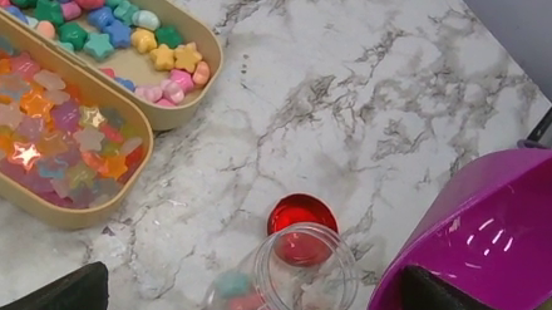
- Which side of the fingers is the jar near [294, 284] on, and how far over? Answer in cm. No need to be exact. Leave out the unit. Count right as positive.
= 2
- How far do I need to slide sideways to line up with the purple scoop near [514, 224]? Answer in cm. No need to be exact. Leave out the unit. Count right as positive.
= 10
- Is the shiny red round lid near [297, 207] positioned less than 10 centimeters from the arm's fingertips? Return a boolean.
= False
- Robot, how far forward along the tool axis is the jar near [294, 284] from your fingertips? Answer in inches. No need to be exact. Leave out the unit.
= 6
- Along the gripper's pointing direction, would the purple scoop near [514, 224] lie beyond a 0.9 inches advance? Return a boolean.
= True
